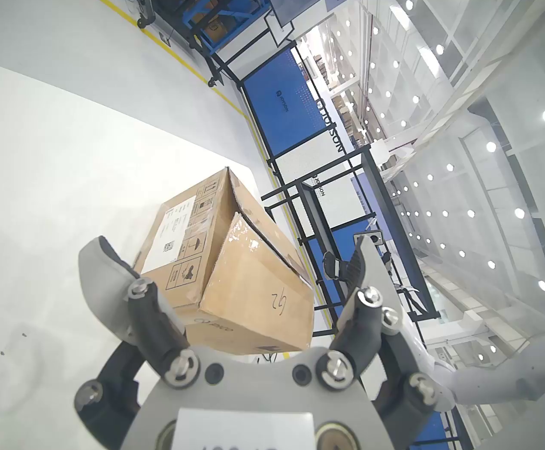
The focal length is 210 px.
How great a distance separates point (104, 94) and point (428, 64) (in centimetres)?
517.2

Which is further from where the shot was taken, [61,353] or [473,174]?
[473,174]

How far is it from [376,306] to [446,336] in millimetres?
6459

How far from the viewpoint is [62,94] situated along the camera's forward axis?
0.28 metres

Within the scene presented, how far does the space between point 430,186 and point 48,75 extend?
714.0 cm

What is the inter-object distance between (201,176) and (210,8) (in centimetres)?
288.7

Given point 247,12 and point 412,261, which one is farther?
point 247,12

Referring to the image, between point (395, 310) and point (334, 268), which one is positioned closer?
point (395, 310)

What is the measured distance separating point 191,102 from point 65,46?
106.9cm

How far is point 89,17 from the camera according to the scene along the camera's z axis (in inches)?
43.10

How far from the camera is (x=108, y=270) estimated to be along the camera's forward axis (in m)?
0.07

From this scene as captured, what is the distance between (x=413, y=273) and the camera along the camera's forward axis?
37.23 inches

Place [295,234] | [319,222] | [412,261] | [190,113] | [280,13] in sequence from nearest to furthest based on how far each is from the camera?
1. [412,261]
2. [319,222]
3. [190,113]
4. [280,13]
5. [295,234]

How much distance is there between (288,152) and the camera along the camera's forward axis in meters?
3.25

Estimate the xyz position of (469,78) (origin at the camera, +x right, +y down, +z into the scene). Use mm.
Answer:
(3244, -2411, 3240)

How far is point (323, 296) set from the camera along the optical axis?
10.355 feet

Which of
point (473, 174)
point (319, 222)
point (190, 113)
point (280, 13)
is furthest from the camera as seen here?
point (473, 174)

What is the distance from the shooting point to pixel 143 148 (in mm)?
398

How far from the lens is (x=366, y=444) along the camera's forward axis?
0.145 feet

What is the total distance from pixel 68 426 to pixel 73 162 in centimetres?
32.5

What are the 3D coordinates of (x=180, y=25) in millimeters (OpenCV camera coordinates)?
(-944, -2060, 1957)

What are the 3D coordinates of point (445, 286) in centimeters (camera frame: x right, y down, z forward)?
(448.2, 157.4, 532.7)

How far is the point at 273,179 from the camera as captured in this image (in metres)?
3.30
